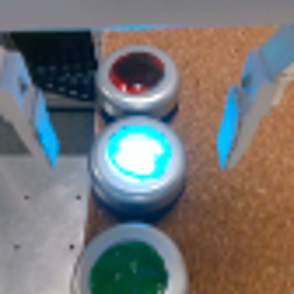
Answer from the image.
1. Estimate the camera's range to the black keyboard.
173.0 cm
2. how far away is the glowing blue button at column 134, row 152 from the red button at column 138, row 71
7.2 cm
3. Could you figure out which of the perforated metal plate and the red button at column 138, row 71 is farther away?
the perforated metal plate
